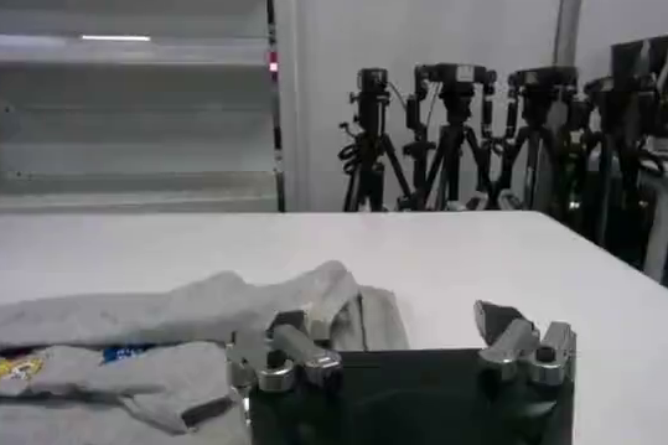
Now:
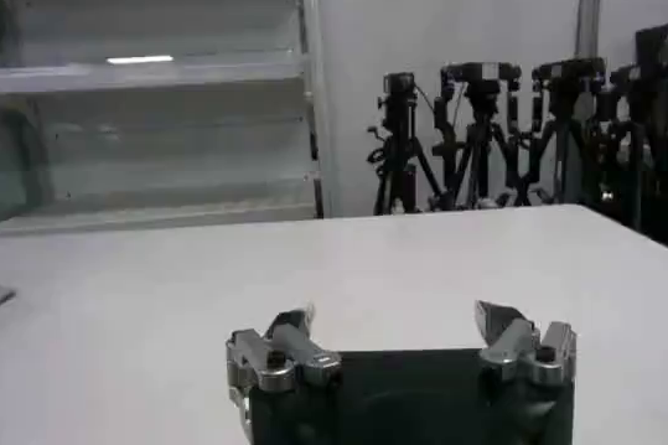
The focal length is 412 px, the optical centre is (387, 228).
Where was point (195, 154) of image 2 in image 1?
[159, 139]
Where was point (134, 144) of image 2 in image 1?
[94, 125]
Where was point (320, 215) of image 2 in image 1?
[282, 209]
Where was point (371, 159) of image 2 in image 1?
[341, 155]
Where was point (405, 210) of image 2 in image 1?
[373, 208]
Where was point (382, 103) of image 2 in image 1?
[354, 98]
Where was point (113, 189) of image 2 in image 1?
[69, 170]
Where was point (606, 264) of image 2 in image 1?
[556, 273]
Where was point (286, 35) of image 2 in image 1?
[257, 21]
